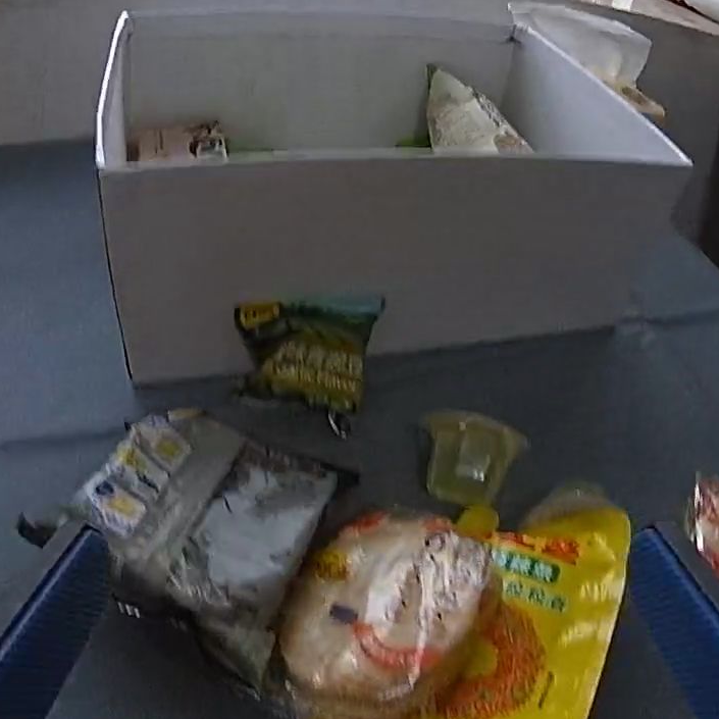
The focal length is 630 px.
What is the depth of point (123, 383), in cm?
28.9
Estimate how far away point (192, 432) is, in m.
0.238
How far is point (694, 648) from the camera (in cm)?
7.8
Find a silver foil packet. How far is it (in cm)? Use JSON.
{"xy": [242, 537], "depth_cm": 21.0}
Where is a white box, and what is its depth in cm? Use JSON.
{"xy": [386, 242], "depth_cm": 27.1}
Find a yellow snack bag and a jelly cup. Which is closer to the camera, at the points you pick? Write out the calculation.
Yellow snack bag: at (517, 701), depth: about 17.6 cm
Jelly cup: at (473, 460), depth: about 25.8 cm
Compare the depths: 17.6 < 25.8
Closer: yellow snack bag
